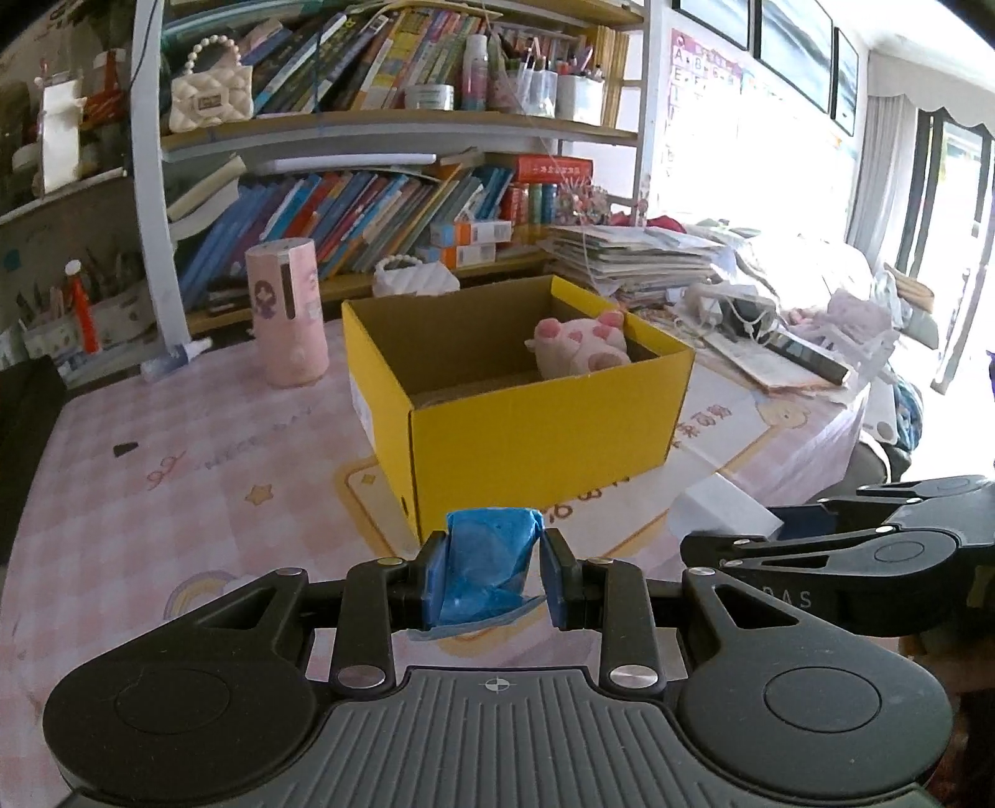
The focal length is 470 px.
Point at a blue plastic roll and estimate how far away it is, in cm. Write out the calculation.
Pixel: (489, 569)
Edge pixels: (486, 620), (496, 507)
Size in pixels = √((496 - 486)² + (620 - 507)²) = 113 px
Real size ≈ 3.5 cm
Depth = focal length · real size / size in pixels = 470 · 3.5 / 113 = 14.6 cm
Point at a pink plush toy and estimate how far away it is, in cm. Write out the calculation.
Pixel: (579, 348)
Edge pixels: (531, 352), (624, 336)
Size in pixels = √((624 - 531)² + (352 - 336)²) = 94 px
Real size ≈ 8.6 cm
Depth = focal length · real size / size in pixels = 470 · 8.6 / 94 = 43.0 cm
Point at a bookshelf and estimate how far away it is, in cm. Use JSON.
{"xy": [398, 143], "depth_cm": 76.1}
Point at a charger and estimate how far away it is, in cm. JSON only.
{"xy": [725, 513], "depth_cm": 20.9}
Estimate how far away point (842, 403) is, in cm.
56.2
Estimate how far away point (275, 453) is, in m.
0.413
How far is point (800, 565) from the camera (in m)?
0.131
